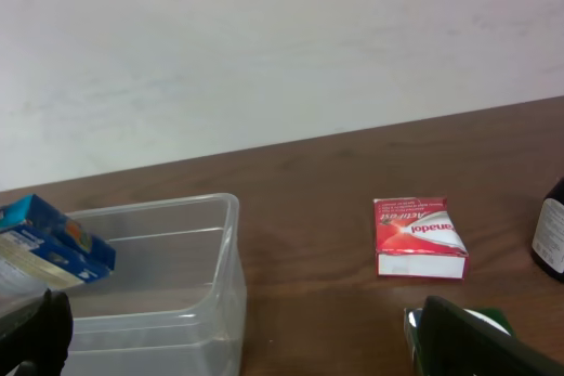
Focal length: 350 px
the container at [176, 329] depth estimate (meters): 0.191
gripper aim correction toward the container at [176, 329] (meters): left 0.037, then down 0.076
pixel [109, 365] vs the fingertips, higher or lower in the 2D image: lower
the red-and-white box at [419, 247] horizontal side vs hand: right
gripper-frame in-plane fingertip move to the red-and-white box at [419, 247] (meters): right 0.146, then down 0.092
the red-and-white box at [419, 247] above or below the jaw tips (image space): above
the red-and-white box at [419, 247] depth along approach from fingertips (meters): 0.178
